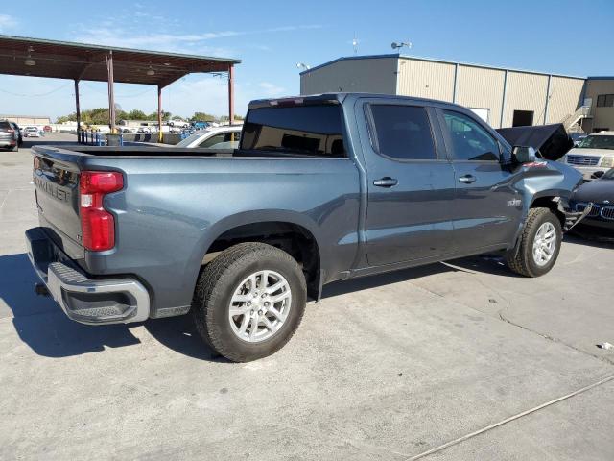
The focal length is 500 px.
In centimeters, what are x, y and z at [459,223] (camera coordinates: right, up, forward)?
(143, 7, 469)

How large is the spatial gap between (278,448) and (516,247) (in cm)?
392

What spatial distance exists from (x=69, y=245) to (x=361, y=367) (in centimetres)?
214

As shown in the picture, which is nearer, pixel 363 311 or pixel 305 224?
pixel 305 224

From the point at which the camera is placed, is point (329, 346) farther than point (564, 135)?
No

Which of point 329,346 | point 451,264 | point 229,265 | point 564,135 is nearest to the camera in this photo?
point 229,265

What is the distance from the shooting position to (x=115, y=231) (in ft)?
9.47

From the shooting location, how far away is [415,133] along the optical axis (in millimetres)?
4398

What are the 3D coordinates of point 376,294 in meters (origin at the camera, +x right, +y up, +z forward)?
(0.70, -0.64, 5.05)

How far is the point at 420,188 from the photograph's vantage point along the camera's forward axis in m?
4.27

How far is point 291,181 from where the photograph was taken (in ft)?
11.5

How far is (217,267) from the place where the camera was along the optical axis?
10.8 feet

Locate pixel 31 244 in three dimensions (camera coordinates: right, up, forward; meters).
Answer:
(-2.09, -0.11, 3.78)

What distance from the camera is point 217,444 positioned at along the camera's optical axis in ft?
8.70

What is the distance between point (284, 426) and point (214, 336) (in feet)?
2.60

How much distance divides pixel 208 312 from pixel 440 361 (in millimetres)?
1712

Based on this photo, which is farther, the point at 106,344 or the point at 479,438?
the point at 106,344

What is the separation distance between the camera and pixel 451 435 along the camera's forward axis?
2756 mm

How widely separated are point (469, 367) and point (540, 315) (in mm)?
1441

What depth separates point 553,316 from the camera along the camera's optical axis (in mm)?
4566

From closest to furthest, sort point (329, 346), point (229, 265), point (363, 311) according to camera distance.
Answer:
1. point (229, 265)
2. point (329, 346)
3. point (363, 311)

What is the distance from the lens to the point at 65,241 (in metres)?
3.35

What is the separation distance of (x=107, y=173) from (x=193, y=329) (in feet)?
5.72
